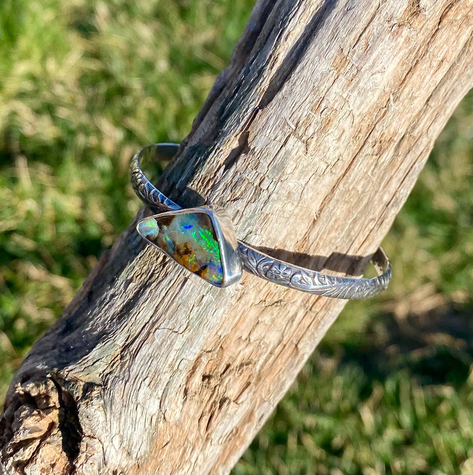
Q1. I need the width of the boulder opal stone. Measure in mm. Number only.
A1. 12

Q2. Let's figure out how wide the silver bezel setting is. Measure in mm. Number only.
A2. 14

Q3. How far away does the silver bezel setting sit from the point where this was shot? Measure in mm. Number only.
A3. 146

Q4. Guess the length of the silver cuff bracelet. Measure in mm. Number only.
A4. 59

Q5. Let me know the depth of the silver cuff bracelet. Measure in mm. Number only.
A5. 147

